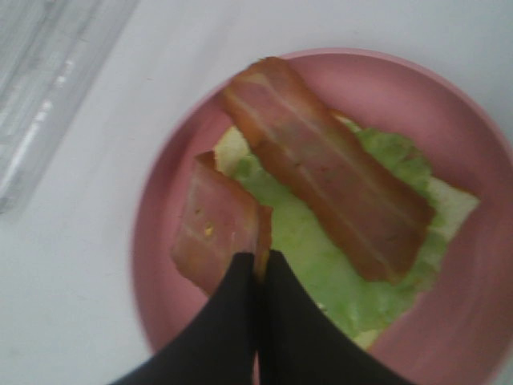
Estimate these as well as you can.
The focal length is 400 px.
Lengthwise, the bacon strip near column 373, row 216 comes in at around 5 inches.
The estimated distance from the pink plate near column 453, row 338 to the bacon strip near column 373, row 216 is 3 inches.
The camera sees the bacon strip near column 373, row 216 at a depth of 8 inches.
